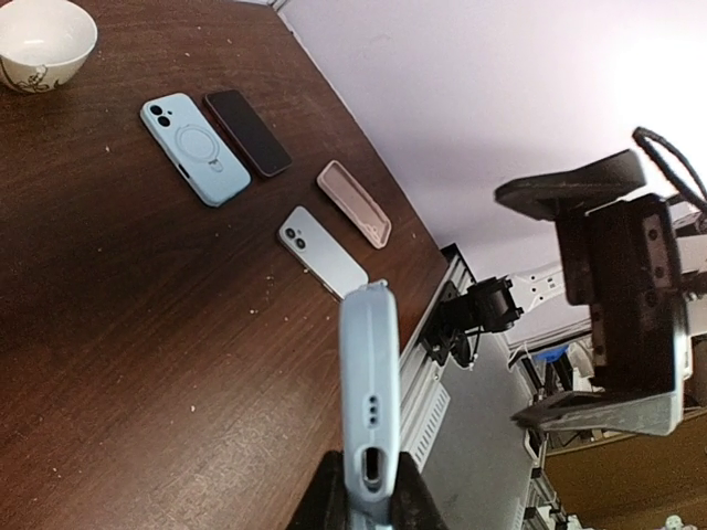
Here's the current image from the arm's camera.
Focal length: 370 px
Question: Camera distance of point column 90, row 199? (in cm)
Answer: 27.4 cm

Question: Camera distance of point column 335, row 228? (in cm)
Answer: 53.1 cm

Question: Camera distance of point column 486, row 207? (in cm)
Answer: 74.5 cm

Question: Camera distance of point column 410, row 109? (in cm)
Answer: 71.8 cm

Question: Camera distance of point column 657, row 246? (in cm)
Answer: 15.0 cm

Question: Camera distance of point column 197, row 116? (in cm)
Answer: 39.1 cm

